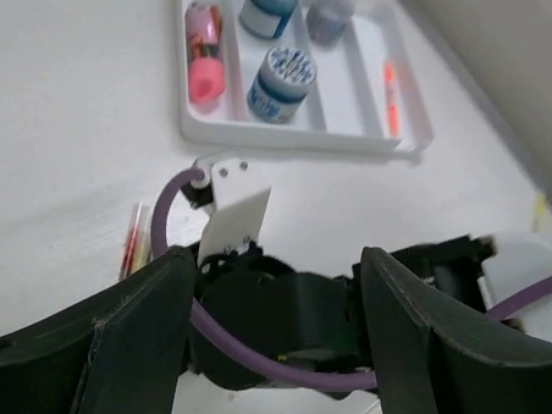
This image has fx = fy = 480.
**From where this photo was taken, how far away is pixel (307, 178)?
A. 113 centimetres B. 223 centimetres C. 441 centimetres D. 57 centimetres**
D. 57 centimetres

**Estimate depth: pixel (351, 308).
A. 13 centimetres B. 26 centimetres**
B. 26 centimetres

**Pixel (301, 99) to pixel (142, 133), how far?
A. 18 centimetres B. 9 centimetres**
A. 18 centimetres

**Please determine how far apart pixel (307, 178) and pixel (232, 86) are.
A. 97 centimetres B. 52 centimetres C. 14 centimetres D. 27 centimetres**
C. 14 centimetres

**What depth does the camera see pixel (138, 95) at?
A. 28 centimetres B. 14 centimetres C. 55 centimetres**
C. 55 centimetres

